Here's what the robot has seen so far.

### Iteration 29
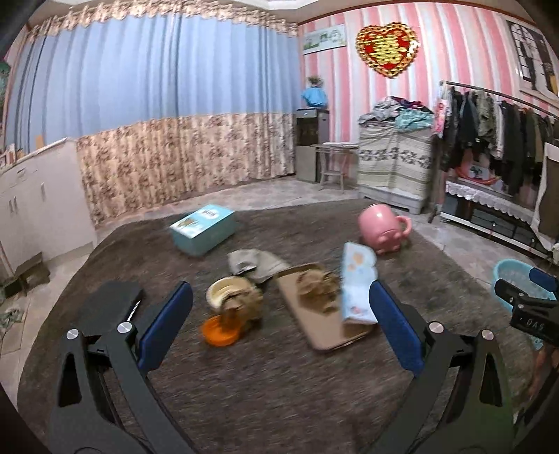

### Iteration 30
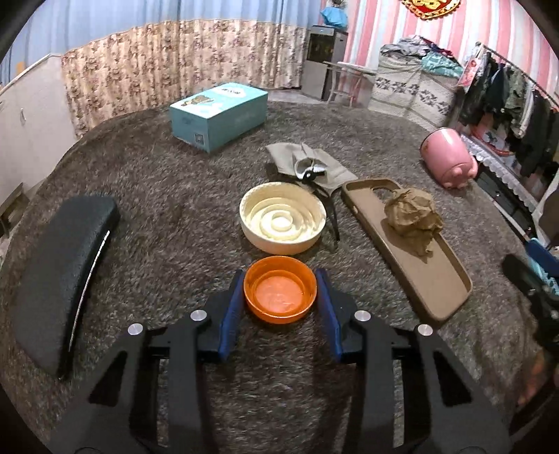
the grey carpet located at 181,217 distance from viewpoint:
0.16 m
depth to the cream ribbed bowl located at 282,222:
0.16 m
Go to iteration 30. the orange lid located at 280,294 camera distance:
0.12 m
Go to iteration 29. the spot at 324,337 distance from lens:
0.21 m
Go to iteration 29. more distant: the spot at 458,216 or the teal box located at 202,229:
the spot at 458,216
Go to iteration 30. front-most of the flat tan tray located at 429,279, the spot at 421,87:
the flat tan tray located at 429,279
